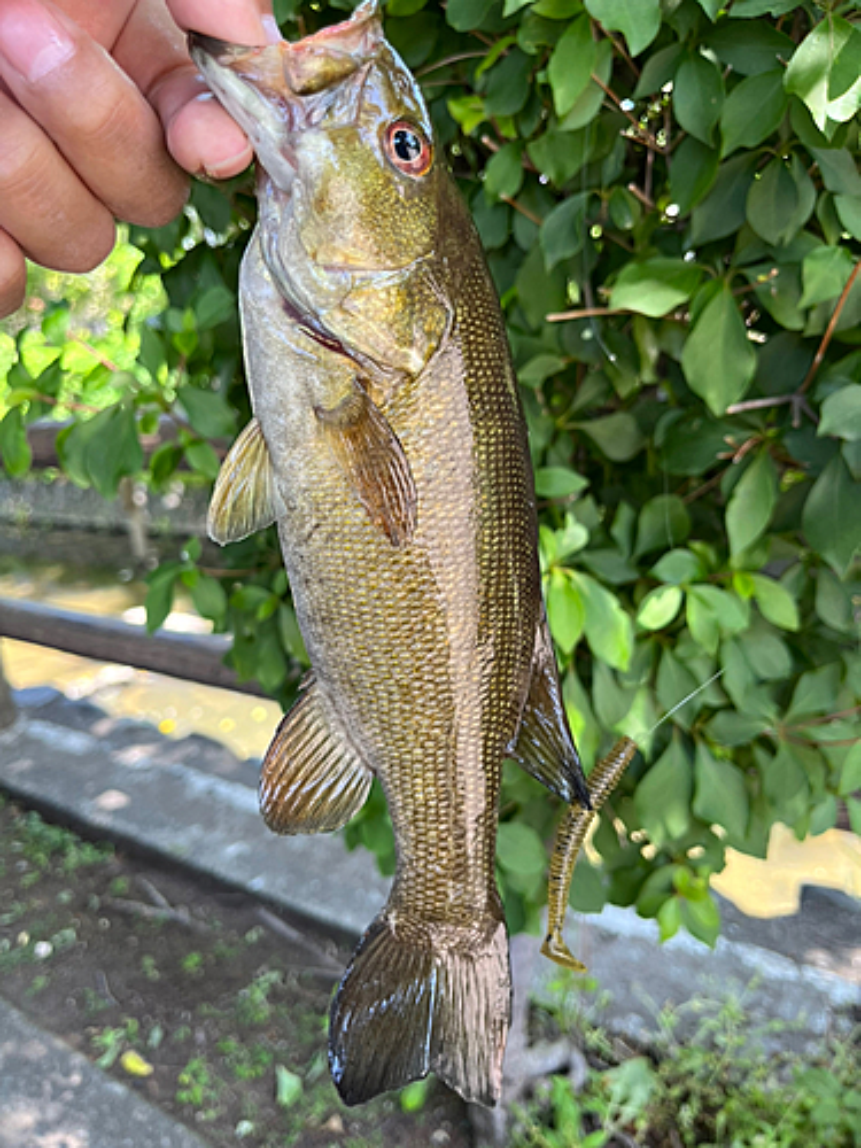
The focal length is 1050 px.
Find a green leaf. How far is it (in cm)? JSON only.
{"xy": [719, 354], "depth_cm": 34.1}
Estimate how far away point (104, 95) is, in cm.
25.0
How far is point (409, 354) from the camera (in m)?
0.272
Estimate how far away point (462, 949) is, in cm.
29.6
